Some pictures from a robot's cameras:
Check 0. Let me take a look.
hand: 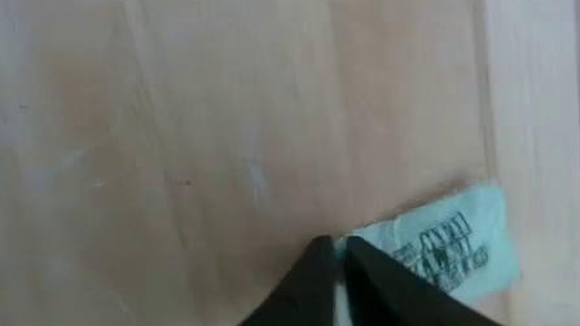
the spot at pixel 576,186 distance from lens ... 13 centimeters
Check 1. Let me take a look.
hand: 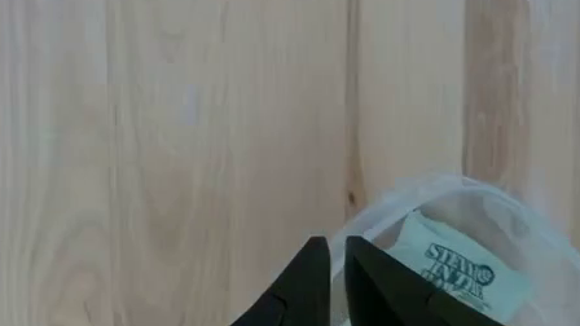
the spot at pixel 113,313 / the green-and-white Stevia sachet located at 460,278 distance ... 14 centimeters
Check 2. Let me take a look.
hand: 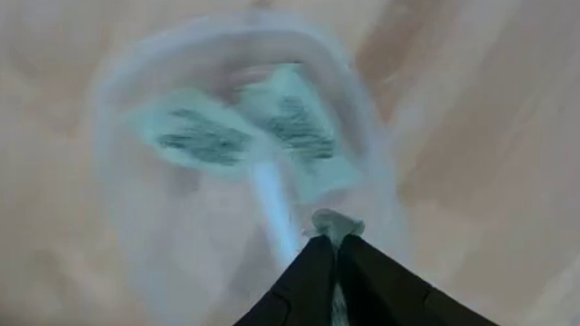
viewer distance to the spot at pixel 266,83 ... 18 centimeters
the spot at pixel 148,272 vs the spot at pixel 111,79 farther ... The spot at pixel 148,272
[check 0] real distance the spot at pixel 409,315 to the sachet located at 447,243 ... 5 centimeters
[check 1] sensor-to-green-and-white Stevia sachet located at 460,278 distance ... 16 centimeters
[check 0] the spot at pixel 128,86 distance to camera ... 7 centimeters
